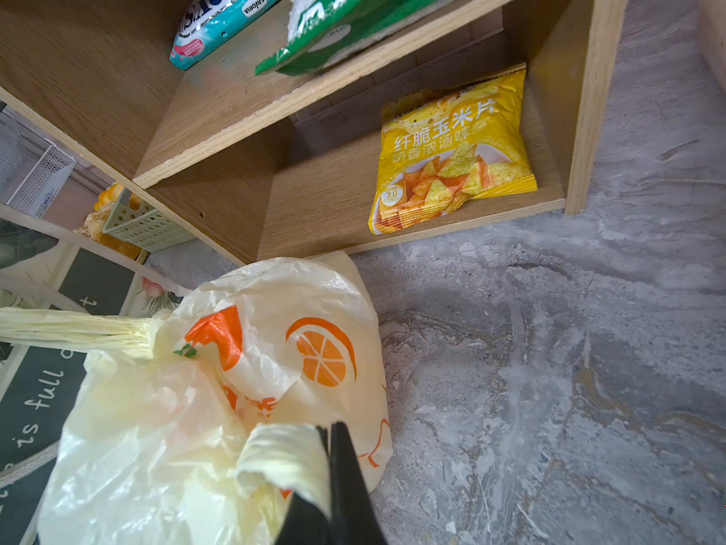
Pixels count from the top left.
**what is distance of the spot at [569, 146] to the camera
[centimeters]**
~20.6 cm

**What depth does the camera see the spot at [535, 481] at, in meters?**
~0.195 m

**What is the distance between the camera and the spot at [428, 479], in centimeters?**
~21.4 cm

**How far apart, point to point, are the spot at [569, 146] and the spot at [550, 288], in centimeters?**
~8.9 cm

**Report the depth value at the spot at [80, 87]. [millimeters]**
~200 mm

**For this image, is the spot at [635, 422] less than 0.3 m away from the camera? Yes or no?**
Yes

